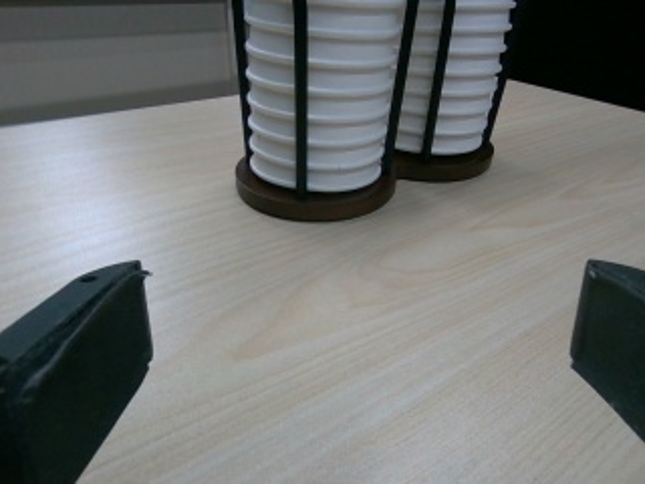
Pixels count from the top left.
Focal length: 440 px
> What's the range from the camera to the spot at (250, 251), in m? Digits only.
0.225
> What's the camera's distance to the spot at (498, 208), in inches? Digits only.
11.0
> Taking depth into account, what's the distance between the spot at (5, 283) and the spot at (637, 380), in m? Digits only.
0.229
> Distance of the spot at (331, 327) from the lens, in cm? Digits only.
18.1
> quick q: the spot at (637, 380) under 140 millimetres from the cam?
yep
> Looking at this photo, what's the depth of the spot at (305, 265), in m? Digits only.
0.217
